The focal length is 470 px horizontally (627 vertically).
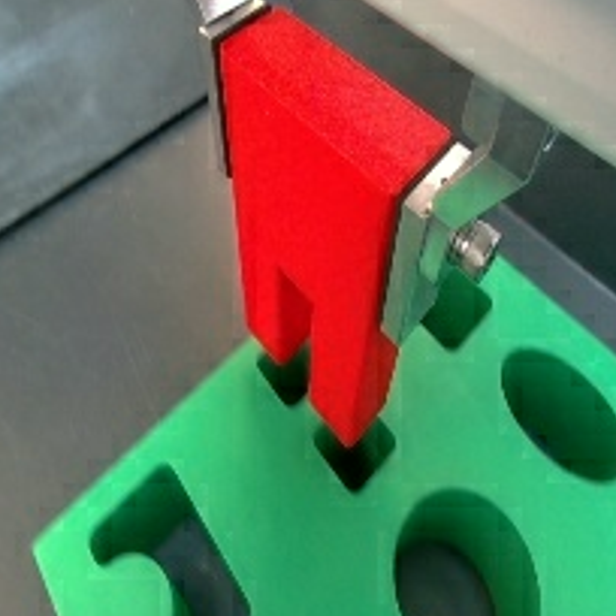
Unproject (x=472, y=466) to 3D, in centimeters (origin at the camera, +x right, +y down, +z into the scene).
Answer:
(6.7, 4.9, 19.3)

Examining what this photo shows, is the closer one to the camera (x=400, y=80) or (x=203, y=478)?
(x=203, y=478)

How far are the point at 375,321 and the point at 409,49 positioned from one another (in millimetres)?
270

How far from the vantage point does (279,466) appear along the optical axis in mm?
194

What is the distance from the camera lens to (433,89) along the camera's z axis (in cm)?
34.9

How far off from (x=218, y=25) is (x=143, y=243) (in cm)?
21.2

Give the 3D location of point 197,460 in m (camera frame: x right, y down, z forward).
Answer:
(-0.046, 0.048, 0.196)

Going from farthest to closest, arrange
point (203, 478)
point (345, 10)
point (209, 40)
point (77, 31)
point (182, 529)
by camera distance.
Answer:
point (345, 10) → point (77, 31) → point (182, 529) → point (203, 478) → point (209, 40)

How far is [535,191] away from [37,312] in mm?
329

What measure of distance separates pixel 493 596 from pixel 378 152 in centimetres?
17.1

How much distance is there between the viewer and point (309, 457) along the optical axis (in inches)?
7.72

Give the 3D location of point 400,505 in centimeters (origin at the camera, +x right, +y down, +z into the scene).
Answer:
(3.6, 5.9, 18.6)

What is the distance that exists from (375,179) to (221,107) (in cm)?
5.7

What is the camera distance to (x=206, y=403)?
0.684ft

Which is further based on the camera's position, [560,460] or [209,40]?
[560,460]

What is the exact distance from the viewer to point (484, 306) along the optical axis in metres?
0.238

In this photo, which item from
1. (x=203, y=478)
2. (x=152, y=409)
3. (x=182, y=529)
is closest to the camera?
(x=203, y=478)

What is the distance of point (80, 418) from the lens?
26.1cm

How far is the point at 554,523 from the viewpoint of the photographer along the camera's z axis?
0.596 feet

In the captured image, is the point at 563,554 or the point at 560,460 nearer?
the point at 563,554

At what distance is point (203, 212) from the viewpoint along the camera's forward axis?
0.333 meters

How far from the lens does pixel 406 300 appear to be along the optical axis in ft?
0.400

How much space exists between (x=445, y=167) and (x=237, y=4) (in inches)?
2.79
